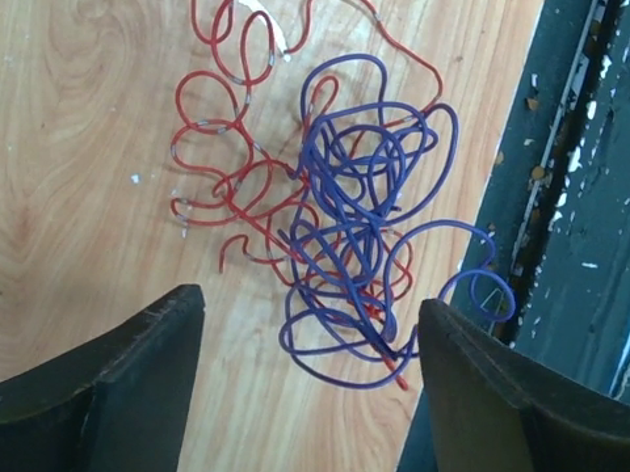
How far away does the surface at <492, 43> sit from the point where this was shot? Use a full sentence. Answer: As far as I can tell, the surface at <492, 43> is 23.1 cm from the camera.
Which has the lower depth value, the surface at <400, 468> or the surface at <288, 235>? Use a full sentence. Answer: Comparing how far the surface at <400, 468> and the surface at <288, 235> are from the camera, the nearer is the surface at <288, 235>.
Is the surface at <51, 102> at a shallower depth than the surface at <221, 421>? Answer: yes
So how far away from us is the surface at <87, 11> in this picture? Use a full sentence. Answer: In camera coordinates, the surface at <87, 11> has a depth of 18.7 cm.
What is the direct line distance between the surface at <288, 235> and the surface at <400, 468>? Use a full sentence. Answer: The estimated distance from the surface at <400, 468> to the surface at <288, 235> is 12.9 cm.
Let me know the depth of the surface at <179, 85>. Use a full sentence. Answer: The range from the camera to the surface at <179, 85> is 19.9 cm.
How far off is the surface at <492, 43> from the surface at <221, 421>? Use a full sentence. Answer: From the surface at <221, 421> to the surface at <492, 43> it is 18.9 cm.
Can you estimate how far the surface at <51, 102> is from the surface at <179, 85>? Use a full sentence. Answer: The actual distance between the surface at <179, 85> and the surface at <51, 102> is close to 4.3 cm.
